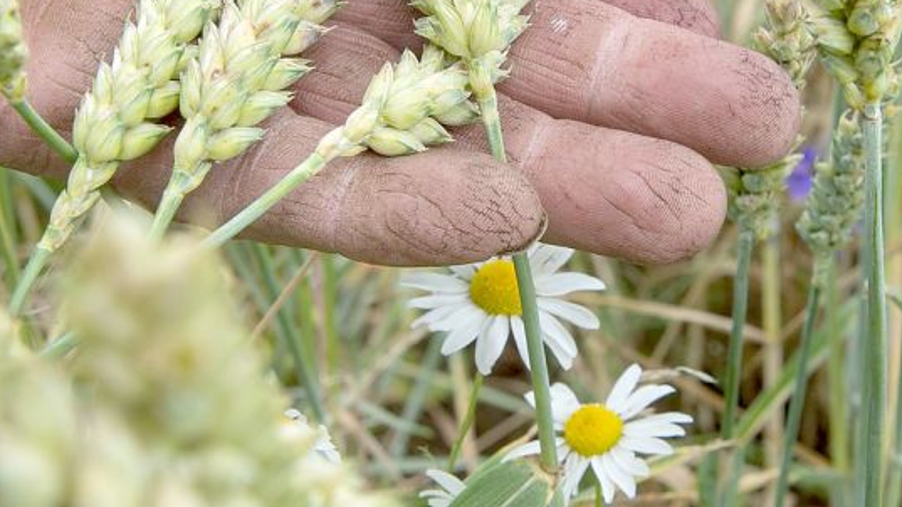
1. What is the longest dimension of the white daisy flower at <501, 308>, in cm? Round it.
4cm.
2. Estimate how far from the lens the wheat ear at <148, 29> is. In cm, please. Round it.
36cm.
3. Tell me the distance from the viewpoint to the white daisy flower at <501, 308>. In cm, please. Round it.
38cm.
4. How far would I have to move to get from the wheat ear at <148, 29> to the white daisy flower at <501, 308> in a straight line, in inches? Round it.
3in.
